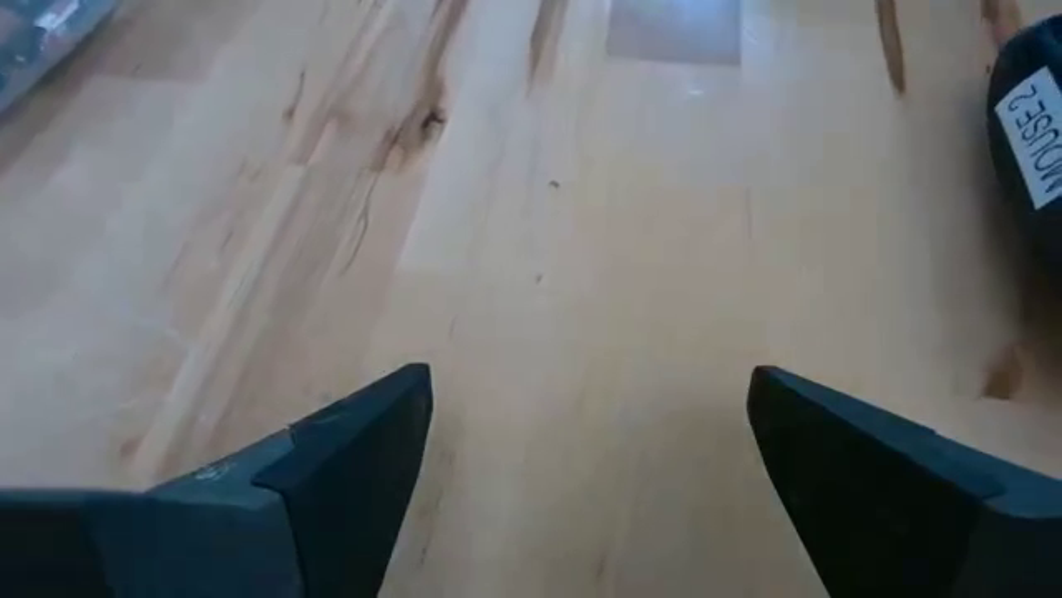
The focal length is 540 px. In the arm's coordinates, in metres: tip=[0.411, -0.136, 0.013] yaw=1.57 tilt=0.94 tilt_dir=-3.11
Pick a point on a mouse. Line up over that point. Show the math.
Mouse: at (1032, 117)
Where the gripper would land: (584, 411)
Gap right in the picture ≈ 0.107 m
Gap up in the picture ≈ 0.061 m
Picture right, in the arm's axes = (cos(yaw), sin(yaw)) = (cos(1.57), sin(1.57)) = (0.001, 1.000)
Picture up, in the arm's axes = (-sin(yaw), cos(yaw)) = (-1.000, 0.001)
Move = gap right × picture right + gap up × picture up = 0.107 × (0.001, 1.000) + 0.061 × (-1.000, 0.001) = (-0.061, 0.107) m
New position = tip + move = (0.411, -0.136) + (-0.061, 0.107) = (0.350, -0.029) m
Distance to move = √((-0.061)² + 0.107²) = 0.123 m
Already lined up (within 0.02 m)? 0.123 ≥ 0.02, so no
